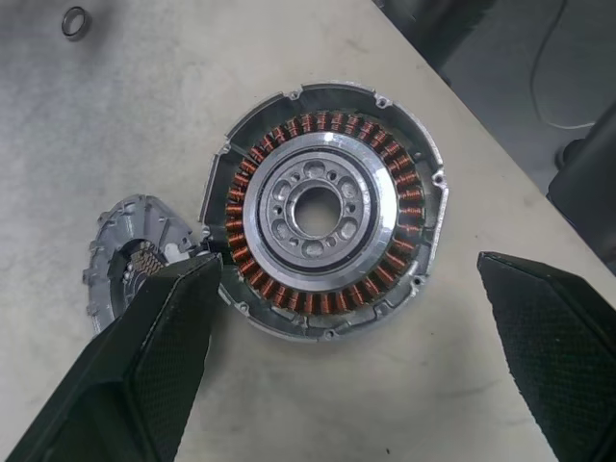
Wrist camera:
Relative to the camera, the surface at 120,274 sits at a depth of 0.155 metres.
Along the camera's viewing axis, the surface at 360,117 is 0.126 metres out.
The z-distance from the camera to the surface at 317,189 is 0.134 metres.
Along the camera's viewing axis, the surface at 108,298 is 0.155 metres out.
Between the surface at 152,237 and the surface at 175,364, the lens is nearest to the surface at 175,364.
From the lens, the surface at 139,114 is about 0.185 metres away.
